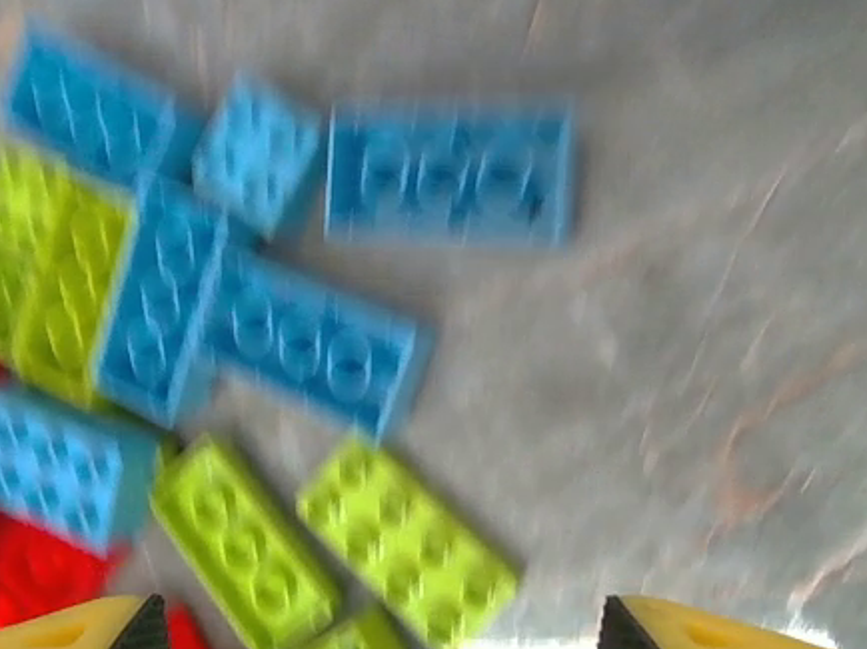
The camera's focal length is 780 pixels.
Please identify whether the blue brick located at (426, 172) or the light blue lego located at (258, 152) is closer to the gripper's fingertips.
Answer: The blue brick.
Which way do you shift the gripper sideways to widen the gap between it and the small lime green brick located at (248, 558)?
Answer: Right.
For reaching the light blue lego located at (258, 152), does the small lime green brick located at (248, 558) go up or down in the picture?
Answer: Up.
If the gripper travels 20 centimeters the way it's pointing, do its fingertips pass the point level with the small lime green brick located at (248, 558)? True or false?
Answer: True.
